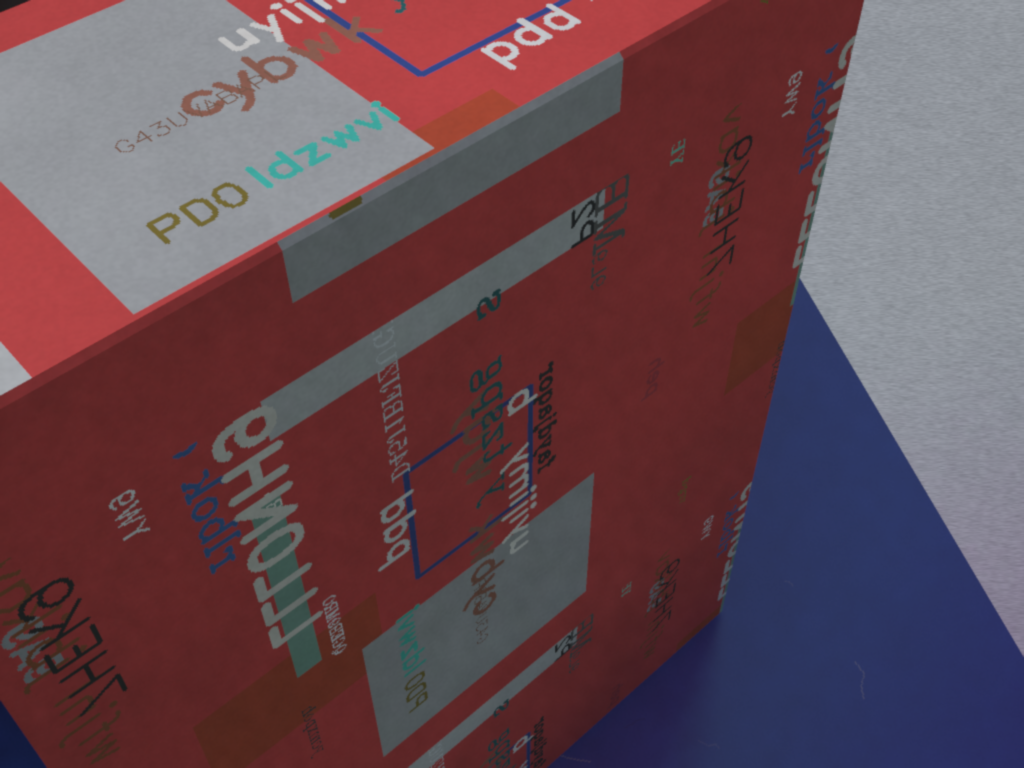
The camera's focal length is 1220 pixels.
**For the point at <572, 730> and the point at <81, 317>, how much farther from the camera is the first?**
17.2 cm

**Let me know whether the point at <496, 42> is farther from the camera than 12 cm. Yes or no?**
Yes

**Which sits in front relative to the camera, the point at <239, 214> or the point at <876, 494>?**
The point at <239, 214>

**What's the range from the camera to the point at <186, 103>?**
14.8 cm

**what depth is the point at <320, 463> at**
15.9 cm

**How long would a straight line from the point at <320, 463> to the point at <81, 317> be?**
4.3 cm

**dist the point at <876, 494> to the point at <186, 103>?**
26.0 cm

